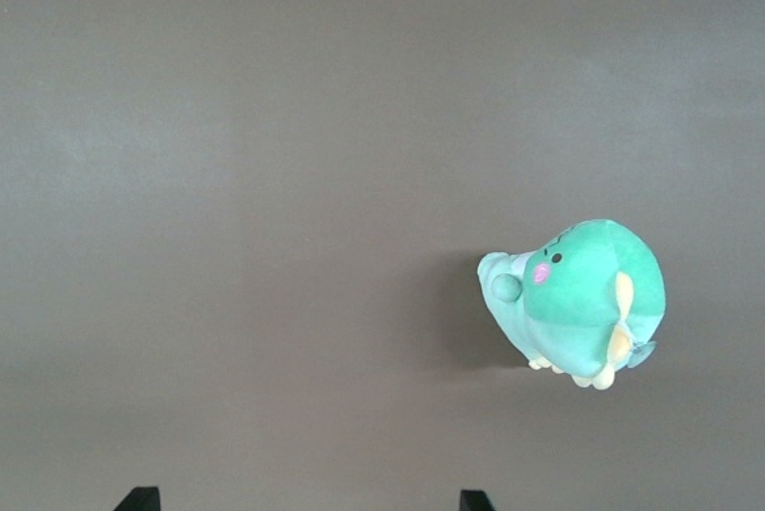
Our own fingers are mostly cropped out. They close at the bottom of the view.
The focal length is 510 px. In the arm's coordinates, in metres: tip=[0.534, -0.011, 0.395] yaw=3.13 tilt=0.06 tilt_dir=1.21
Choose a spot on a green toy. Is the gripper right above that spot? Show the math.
Green toy: pixel (579, 302)
Where the gripper would land: (342, 307)
Error right in the picture ≈ 0.183 m
Error up in the picture ≈ 0.029 m
Picture right, in the arm's axes = (cos(yaw), sin(yaw)) = (cos(3.13), sin(3.13)) = (-1.000, 0.012)
Picture up, in the arm's axes = (-sin(yaw), cos(yaw)) = (-0.012, -1.000)
Move = error right × picture right + error up × picture up = 0.183 × (-1.000, 0.012) + 0.029 × (-0.012, -1.000) = (-0.183, -0.027) m
Goal = tip + move = (0.534, -0.011) + (-0.183, -0.027) = (0.351, -0.038) m
Distance to move = √((-0.183)² + (-0.027)²) = 0.185 m
Lined up (within 0.02 m)? 0.185 ≥ 0.02, so no
